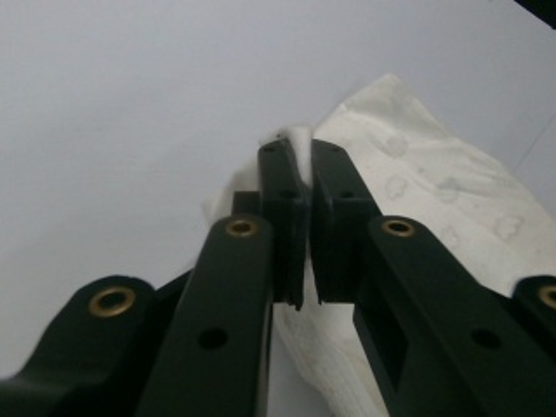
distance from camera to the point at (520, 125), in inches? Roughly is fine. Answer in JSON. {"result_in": 11}
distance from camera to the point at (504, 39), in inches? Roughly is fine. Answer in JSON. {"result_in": 14}
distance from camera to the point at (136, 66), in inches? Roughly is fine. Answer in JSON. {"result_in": 9}
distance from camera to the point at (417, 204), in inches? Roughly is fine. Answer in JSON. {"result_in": 9}
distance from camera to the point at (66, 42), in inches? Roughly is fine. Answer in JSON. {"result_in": 9}
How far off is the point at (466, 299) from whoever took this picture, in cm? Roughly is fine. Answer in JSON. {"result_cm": 6}
